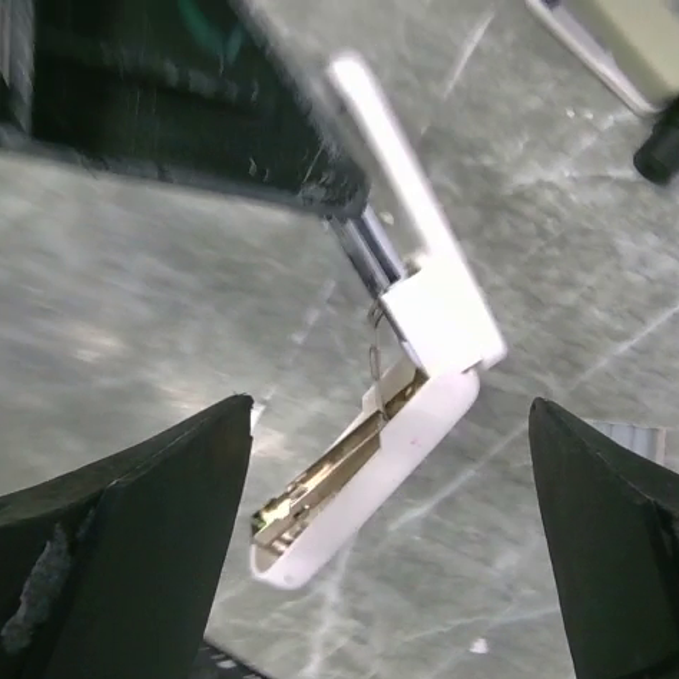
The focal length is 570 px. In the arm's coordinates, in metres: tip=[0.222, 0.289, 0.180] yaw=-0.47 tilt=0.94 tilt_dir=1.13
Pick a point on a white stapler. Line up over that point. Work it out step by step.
White stapler: pixel (424, 294)
Going straight down, the gripper lands at: (398, 404)
Error right in the picture ≈ 0.010 m
Error up in the picture ≈ 0.033 m
Picture right, in the arm's axes = (cos(yaw), sin(yaw)) = (cos(-0.47), sin(-0.47)) = (0.892, -0.453)
Picture up, in the arm's axes = (-sin(yaw), cos(yaw)) = (0.453, 0.892)
Move = error right * picture right + error up * picture up = 0.010 * (0.892, -0.453) + 0.033 * (0.453, 0.892) = (0.024, 0.025) m
Goal = tip + move = (0.222, 0.289) + (0.024, 0.025) = (0.246, 0.314) m
Length of the move = sqrt(0.024^2 + 0.025^2) = 0.035 m
Lined up to begin with (within 0.02 m)? 0.035 >= 0.02, so no
